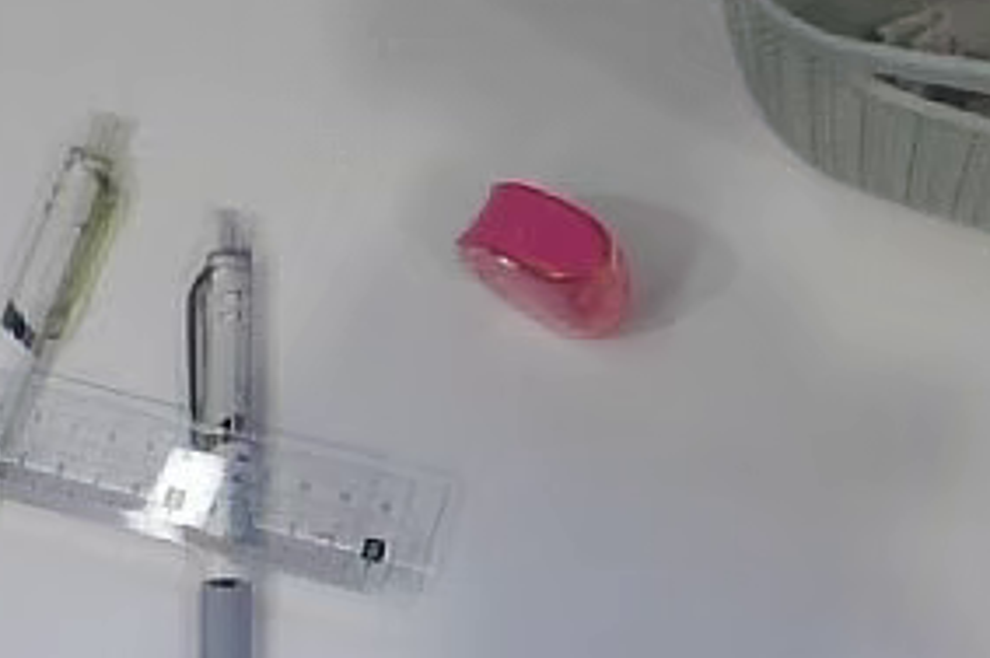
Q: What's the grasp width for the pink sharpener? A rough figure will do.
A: about 4 cm
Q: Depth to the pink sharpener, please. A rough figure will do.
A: about 38 cm
